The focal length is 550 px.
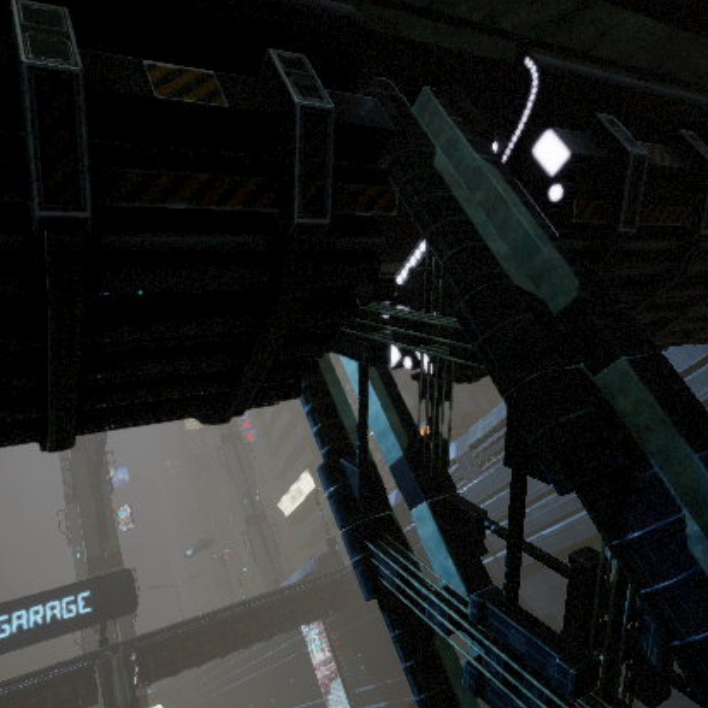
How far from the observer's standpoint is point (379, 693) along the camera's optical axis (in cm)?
3081

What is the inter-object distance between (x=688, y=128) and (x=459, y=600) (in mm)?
5386

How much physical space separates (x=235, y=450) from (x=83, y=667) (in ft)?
107

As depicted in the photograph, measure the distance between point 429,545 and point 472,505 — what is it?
0.59 m

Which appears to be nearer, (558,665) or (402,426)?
(558,665)

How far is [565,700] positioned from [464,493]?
68.6 ft

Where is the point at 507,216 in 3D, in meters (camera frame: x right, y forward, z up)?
(1.18, 4.39, 1.08)

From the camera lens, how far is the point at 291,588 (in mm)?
32116

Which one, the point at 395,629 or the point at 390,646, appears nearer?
the point at 395,629

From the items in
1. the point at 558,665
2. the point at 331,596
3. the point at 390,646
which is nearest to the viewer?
the point at 558,665

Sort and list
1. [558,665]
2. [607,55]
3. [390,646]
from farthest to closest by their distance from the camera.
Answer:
[390,646], [607,55], [558,665]

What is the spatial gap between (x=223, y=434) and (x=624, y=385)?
2240 inches

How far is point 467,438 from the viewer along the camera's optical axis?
24.8 metres

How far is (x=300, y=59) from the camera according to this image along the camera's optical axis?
3299 millimetres

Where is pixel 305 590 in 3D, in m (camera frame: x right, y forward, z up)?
(-2.87, 31.38, -13.41)

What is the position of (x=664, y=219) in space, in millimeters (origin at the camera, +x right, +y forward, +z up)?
(2872, 5323, 1256)

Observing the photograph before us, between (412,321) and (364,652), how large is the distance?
1299 inches

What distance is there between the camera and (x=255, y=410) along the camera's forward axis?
237 ft

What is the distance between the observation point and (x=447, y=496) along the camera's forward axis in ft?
18.7

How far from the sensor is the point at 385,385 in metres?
6.28

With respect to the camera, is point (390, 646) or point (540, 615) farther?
point (390, 646)

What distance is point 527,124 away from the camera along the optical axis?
4879 millimetres

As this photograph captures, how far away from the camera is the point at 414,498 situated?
18.9ft
